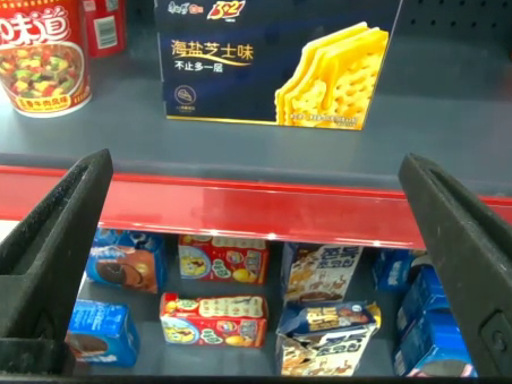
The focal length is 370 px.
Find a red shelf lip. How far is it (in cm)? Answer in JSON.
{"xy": [249, 207], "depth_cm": 24.0}
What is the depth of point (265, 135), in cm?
26.9
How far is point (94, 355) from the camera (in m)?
0.506
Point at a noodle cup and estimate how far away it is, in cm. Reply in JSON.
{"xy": [28, 44], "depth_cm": 25.1}
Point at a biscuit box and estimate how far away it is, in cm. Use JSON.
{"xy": [274, 50], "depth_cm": 24.6}
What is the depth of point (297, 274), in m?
0.549
